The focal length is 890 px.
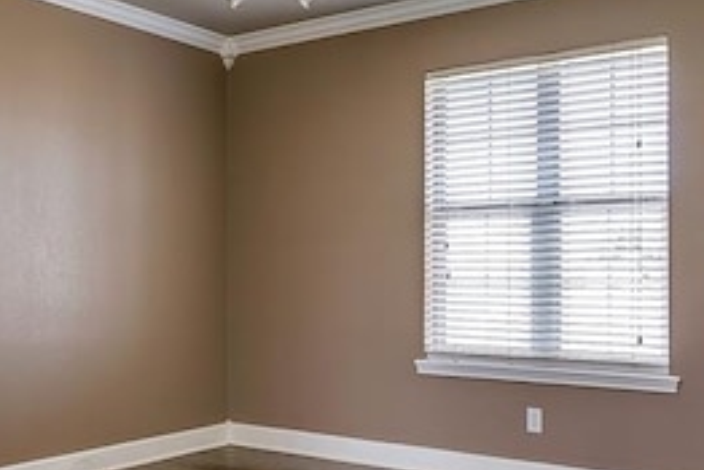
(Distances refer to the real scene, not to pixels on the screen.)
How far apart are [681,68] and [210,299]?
2.93m

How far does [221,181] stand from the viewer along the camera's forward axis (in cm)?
563

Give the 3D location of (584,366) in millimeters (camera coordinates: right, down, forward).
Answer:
(1110, 644, 4386)

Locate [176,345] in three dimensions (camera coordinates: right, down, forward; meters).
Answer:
(-1.06, 0.66, 5.22)

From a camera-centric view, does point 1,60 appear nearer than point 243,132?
Yes

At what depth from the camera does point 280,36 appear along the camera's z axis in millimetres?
5421

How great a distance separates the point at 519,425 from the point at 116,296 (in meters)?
2.27

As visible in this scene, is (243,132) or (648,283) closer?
(648,283)

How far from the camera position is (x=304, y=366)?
17.3ft

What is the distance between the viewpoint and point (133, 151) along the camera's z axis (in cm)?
500

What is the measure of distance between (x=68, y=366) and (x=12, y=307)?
0.47m

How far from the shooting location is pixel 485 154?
4.75 m

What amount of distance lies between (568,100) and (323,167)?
1461 mm

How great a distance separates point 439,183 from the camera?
4892mm

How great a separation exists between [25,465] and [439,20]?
10.4 feet

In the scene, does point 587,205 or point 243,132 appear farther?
point 243,132

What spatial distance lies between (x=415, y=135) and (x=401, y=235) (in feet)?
1.80

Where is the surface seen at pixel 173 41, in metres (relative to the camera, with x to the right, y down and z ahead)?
(-1.08, -1.14, 5.30)

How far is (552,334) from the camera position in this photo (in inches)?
177

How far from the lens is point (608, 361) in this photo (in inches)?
170

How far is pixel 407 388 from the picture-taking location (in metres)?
4.91
